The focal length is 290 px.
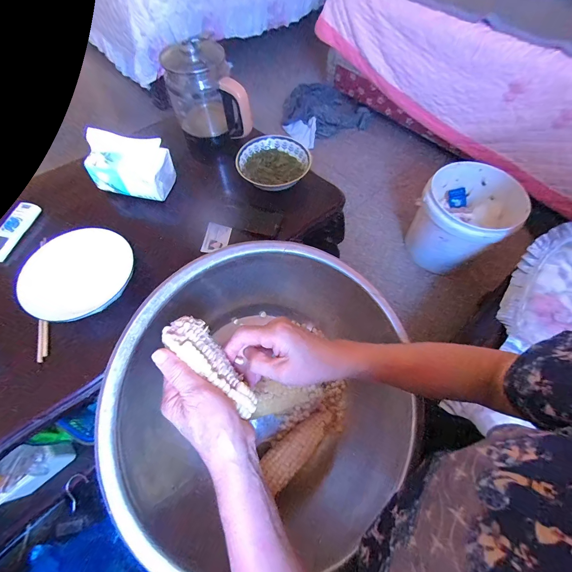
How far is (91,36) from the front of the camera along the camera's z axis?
5.643ft

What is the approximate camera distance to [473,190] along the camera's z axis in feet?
3.33

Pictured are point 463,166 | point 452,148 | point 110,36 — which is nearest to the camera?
point 463,166

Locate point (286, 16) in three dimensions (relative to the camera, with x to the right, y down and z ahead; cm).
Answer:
(0.4, -162.7, 172.8)

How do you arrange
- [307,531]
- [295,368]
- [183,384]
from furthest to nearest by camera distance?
[307,531], [295,368], [183,384]

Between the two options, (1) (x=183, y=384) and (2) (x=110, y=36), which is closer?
(1) (x=183, y=384)

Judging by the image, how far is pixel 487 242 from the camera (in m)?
0.87

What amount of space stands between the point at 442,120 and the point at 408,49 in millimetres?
320

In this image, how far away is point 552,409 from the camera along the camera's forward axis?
26.4 cm

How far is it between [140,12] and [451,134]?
151.2cm

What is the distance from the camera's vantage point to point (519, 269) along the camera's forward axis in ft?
2.41

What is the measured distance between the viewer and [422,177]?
133.1 cm

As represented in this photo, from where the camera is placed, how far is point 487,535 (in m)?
0.19

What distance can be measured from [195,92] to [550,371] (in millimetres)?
818

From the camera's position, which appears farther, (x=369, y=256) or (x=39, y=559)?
(x=369, y=256)

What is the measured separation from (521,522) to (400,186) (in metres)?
1.32

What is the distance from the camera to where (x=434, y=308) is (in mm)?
1025

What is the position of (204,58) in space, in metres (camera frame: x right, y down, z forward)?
(-0.183, -0.511, 0.641)

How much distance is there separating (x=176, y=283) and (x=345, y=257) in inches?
33.51

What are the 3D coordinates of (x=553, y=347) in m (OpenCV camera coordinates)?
(0.287, 0.066, 0.306)

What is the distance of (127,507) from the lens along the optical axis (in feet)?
0.86

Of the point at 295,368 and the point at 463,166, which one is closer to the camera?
the point at 295,368

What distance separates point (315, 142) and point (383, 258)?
28.18 inches
